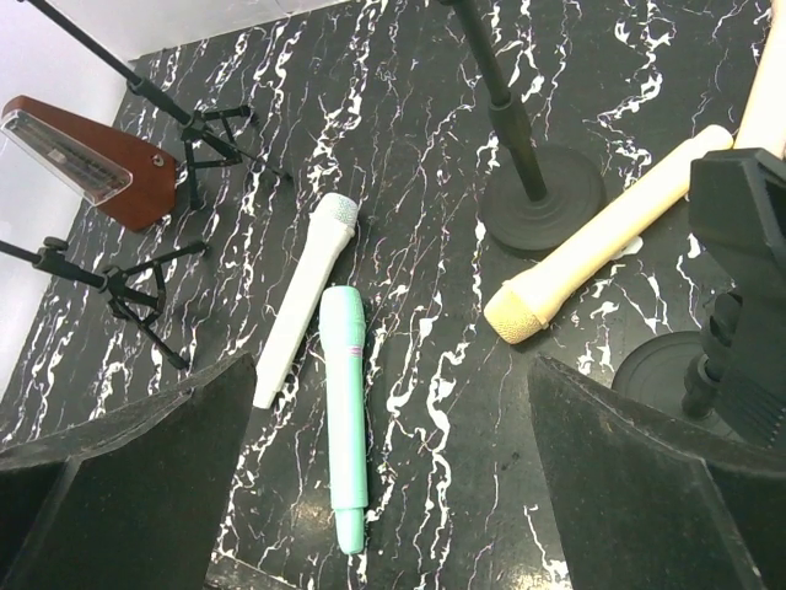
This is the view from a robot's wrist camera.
finger-to-white microphone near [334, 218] gap (inches): 14.3
fingertip-to-black stand near [531, 220] lateral offset (inches; use signs: + is right): 4.8
the black stand near [531, 220] distance from lens (inches): 16.7
